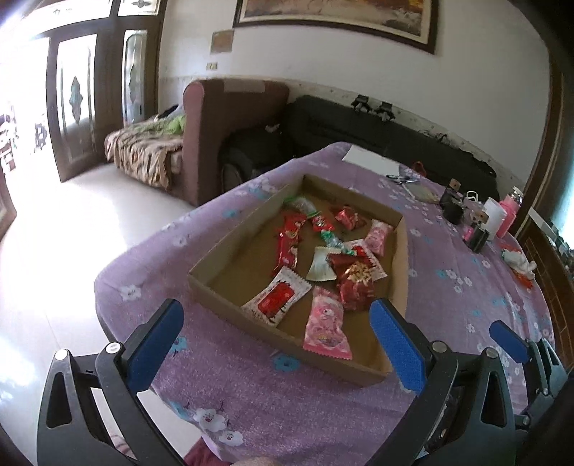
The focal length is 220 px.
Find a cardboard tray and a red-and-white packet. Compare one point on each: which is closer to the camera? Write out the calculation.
Cardboard tray: pixel (238, 266), depth ≈ 25.4 cm
Red-and-white packet: pixel (269, 306), depth ≈ 20.6 cm
Comparison: 20.6 < 25.4
Closer to the camera: red-and-white packet
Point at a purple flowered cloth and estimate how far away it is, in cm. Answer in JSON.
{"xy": [258, 402], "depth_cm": 13.9}
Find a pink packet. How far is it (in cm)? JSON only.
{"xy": [325, 338], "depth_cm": 16.2}
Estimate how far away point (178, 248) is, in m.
0.250
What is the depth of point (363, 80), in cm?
136.0
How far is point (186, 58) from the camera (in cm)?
193.7
